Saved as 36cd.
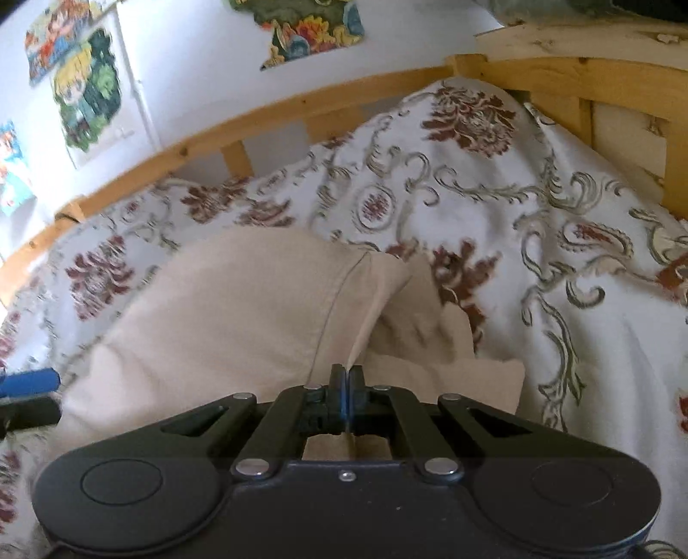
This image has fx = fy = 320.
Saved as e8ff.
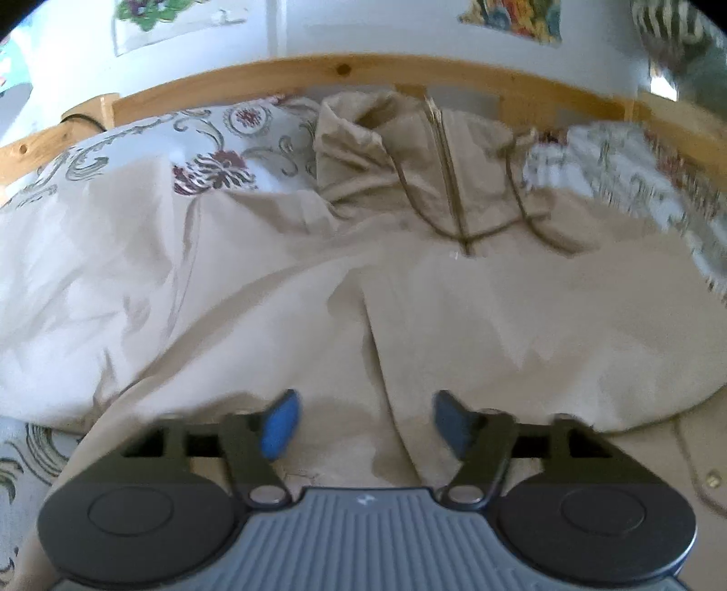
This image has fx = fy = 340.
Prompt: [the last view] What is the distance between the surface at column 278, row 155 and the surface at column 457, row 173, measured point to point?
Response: 21.8 centimeters.

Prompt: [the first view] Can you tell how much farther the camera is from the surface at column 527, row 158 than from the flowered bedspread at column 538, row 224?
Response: 9.4 centimeters.

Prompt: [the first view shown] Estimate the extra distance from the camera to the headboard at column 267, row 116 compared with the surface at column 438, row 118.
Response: 16.5 centimeters.

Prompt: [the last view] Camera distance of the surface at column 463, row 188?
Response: 29.0 centimeters.

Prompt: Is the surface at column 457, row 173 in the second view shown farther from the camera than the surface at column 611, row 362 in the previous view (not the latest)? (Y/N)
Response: Y.

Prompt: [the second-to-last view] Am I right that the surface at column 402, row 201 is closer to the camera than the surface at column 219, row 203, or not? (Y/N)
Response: Y.

